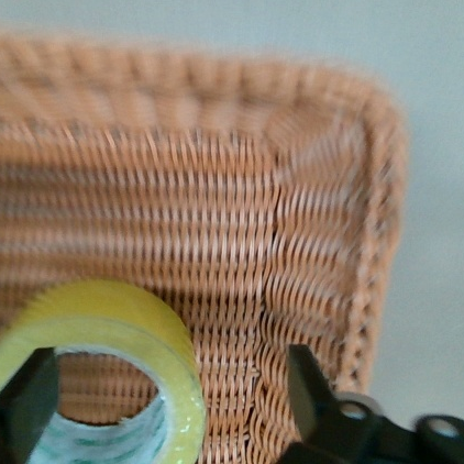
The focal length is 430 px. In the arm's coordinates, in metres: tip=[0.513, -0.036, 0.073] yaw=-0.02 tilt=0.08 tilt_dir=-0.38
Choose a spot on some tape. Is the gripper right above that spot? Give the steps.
Tape: pixel (122, 332)
Going straight down, the gripper lands at: (169, 291)
Gap right in the picture ≈ -0.021 m
Gap up in the picture ≈ 0.001 m
Picture right, in the arm's axes = (cos(yaw), sin(yaw)) = (cos(-0.02), sin(-0.02)) = (1.000, -0.020)
Picture up, in the arm's axes = (-sin(yaw), cos(yaw)) = (0.020, 1.000)
Move = gap right × picture right + gap up × picture up = -0.021 × (1.000, -0.020) + 0.001 × (0.020, 1.000) = (-0.021, 0.001) m
New position = tip + move = (0.513, -0.036) + (-0.021, 0.001) = (0.492, -0.035) m
Distance to move = √((-0.021)² + 0.001²) = 0.021 m
Lined up (within 0.02 m)? 0.021 ≥ 0.02, so no
